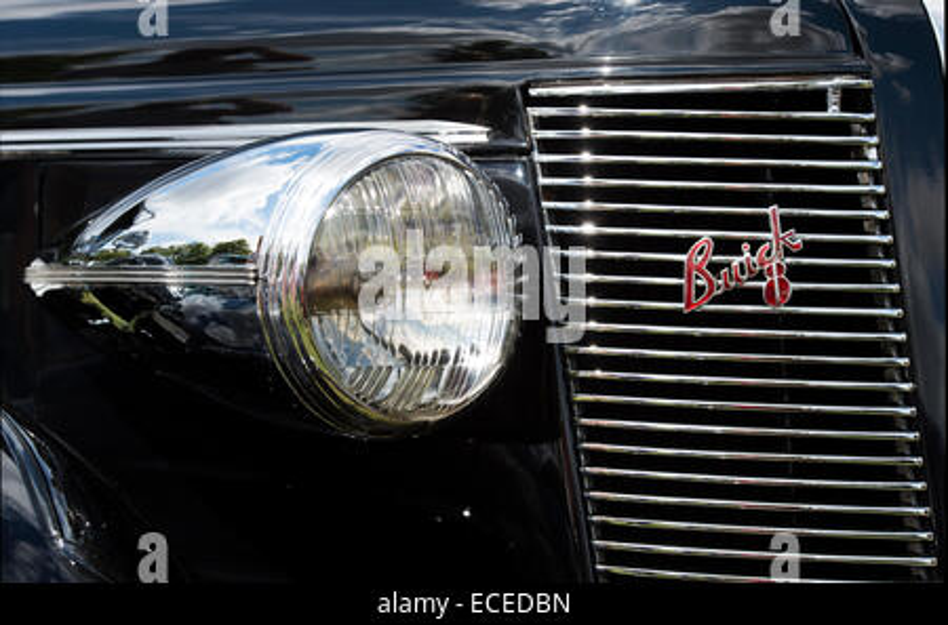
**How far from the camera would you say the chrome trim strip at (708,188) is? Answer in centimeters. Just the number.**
130.1

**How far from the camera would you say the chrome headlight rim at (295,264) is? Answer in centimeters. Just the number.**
117.9

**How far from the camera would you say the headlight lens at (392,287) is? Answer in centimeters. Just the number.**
121.2

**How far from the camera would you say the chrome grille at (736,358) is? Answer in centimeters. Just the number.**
128.6

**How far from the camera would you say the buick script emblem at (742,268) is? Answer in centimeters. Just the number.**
127.7

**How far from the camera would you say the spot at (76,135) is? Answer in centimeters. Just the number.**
142.0

